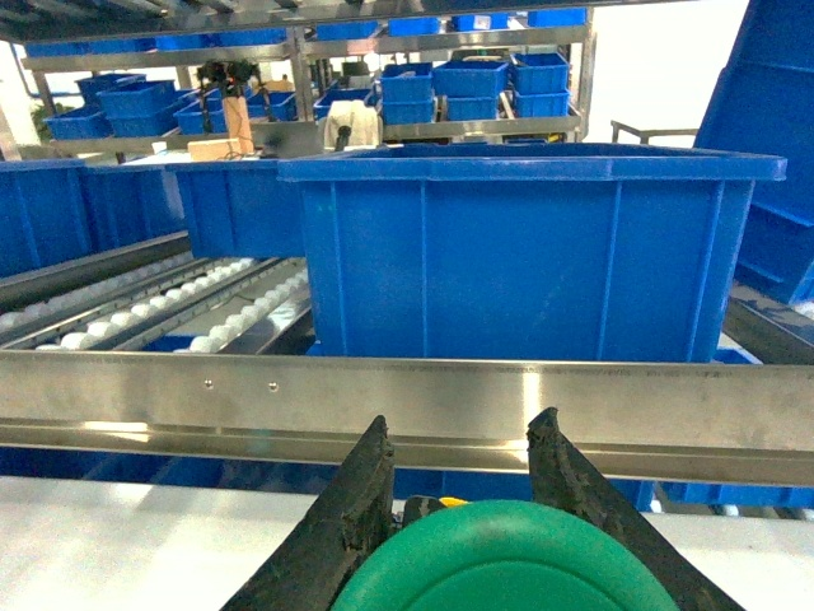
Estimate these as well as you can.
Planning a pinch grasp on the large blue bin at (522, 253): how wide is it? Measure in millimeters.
150 millimeters.
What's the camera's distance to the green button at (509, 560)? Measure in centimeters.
6.6 centimeters.
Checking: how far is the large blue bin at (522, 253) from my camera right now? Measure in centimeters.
37.3 centimeters.
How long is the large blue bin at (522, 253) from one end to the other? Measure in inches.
12.5 inches.
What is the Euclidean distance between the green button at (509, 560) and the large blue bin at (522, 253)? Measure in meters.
0.324 meters.
